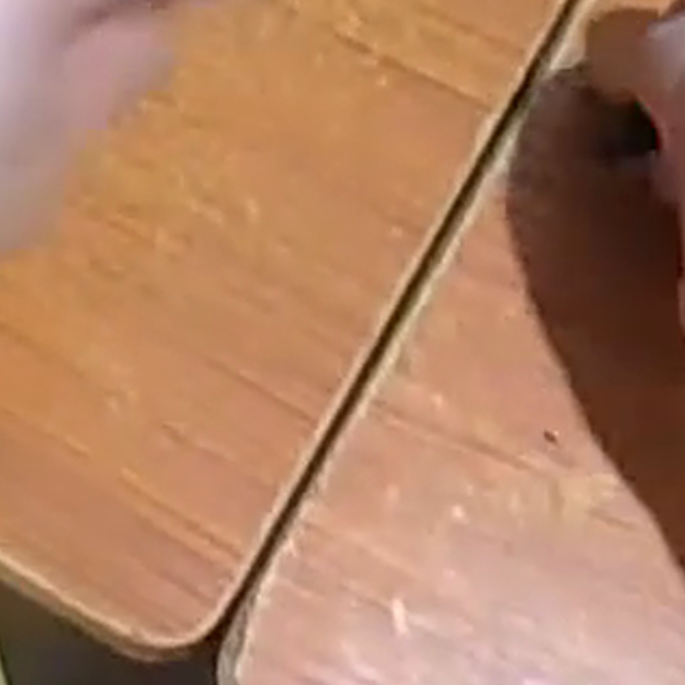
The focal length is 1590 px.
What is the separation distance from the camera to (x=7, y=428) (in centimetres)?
36.8

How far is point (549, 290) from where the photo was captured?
39.2 centimetres

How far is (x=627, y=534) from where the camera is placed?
1.237 ft

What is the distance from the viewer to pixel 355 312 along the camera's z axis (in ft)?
1.267

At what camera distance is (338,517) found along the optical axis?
36.9 centimetres

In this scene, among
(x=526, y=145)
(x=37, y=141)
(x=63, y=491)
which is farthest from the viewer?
(x=526, y=145)

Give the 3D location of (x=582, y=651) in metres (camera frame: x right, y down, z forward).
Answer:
(0.053, 0.068, 0.368)

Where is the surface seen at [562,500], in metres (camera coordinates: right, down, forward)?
(0.050, 0.036, 0.377)

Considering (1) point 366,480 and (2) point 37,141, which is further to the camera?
(1) point 366,480

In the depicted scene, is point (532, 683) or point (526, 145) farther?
point (526, 145)

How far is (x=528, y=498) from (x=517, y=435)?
1.5 centimetres

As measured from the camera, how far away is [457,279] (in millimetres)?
391

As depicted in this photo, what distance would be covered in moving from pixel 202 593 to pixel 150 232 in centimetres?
8.8

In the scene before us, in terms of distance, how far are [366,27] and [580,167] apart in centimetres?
6.5

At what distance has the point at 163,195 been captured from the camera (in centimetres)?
38.8

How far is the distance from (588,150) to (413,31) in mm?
54

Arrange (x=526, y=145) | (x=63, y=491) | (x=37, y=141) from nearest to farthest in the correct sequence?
(x=37, y=141) → (x=63, y=491) → (x=526, y=145)

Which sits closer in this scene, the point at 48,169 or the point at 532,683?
the point at 48,169

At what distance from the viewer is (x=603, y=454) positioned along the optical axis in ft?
1.248

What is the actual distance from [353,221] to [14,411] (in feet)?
0.312

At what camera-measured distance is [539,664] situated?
367 millimetres

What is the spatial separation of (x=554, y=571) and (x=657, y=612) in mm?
24

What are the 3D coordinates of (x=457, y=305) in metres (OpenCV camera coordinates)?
(0.027, -0.009, 0.388)
